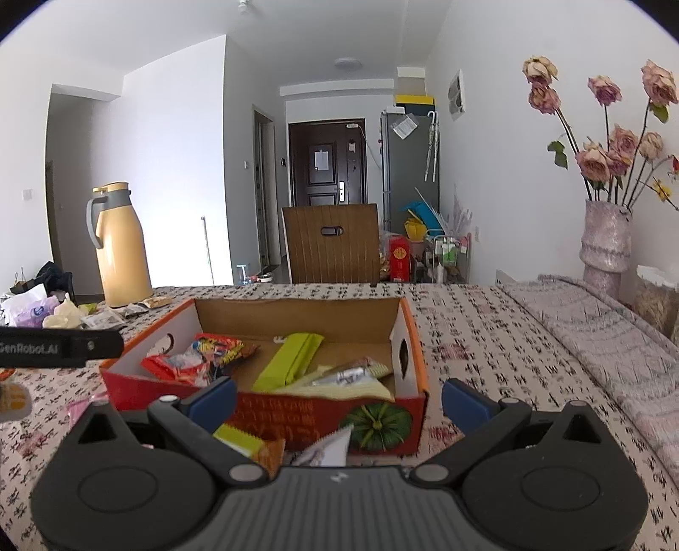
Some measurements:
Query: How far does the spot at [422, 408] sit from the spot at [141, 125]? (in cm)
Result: approx. 353.7 centimeters
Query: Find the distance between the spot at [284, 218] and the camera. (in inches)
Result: approx. 47.3 inches
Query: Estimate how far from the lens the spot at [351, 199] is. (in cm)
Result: approx. 459.0 centimeters
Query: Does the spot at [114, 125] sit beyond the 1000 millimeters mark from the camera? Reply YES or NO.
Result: YES
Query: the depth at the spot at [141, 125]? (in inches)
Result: approx. 92.3 inches
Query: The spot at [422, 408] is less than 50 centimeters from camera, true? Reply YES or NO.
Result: YES
